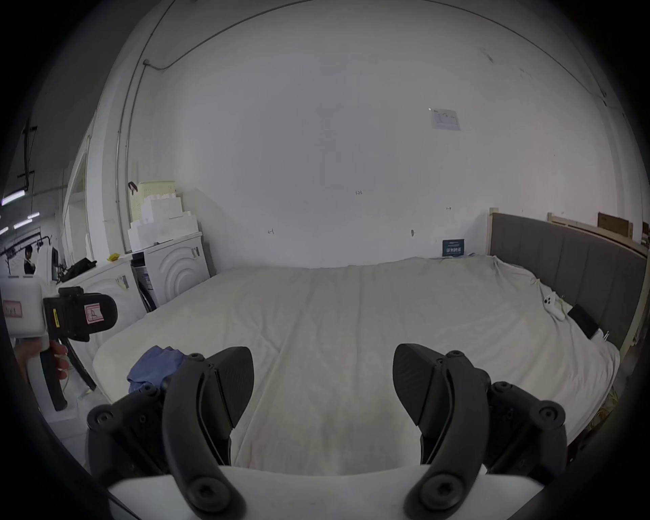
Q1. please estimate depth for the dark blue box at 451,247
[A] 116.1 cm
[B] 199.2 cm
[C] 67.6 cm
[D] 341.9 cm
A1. A

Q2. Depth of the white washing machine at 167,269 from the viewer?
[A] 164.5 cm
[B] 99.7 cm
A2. B

